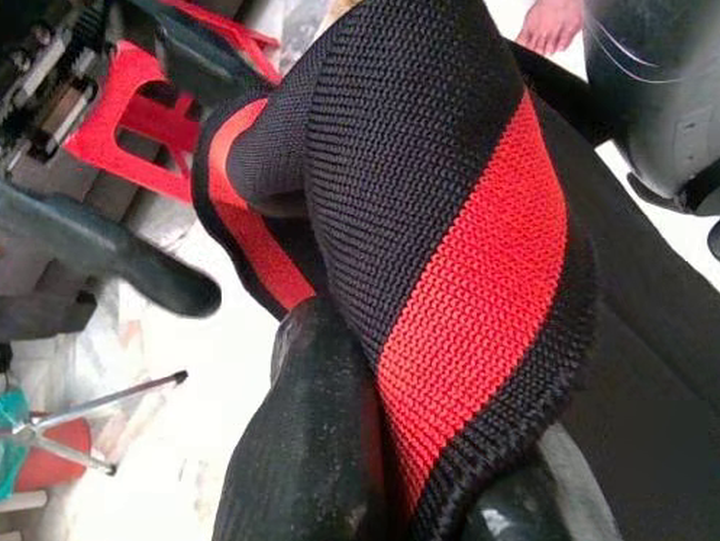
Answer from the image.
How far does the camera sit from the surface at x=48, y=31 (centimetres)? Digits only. 18.9
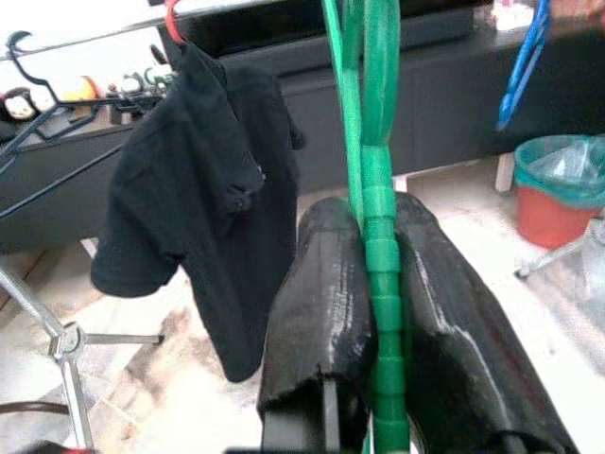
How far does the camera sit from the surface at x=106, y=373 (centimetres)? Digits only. 103.7
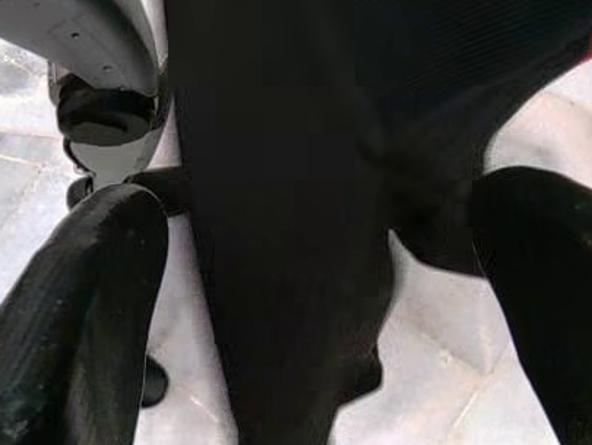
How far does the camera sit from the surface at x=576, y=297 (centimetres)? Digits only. 7.5
